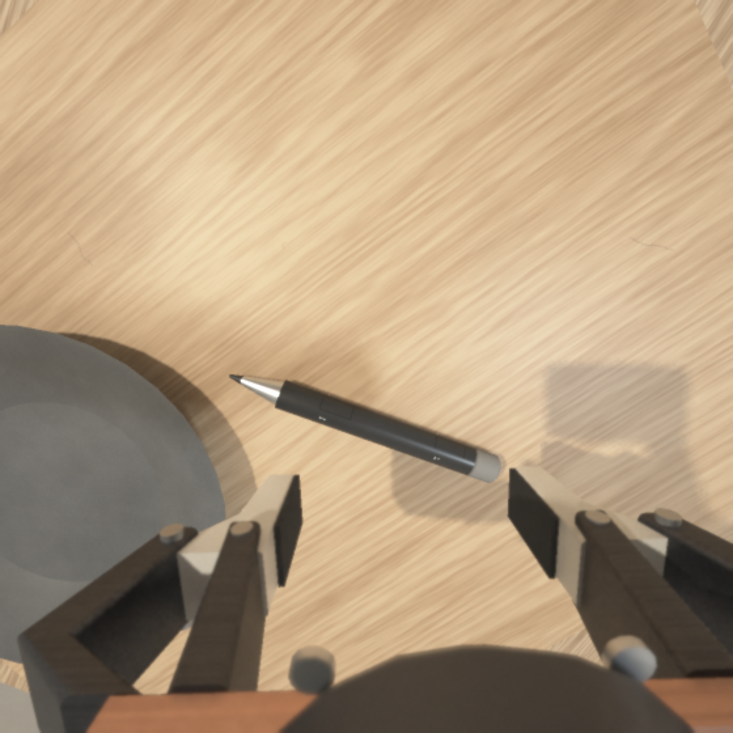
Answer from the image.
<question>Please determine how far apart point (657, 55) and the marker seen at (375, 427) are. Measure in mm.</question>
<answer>199</answer>
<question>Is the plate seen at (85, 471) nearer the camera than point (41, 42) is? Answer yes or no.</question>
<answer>no</answer>
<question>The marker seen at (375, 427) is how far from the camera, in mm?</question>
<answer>168</answer>
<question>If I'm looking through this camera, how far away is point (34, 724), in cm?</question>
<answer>144</answer>
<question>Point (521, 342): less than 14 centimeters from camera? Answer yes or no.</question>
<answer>no</answer>
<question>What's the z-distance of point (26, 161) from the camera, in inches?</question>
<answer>6</answer>
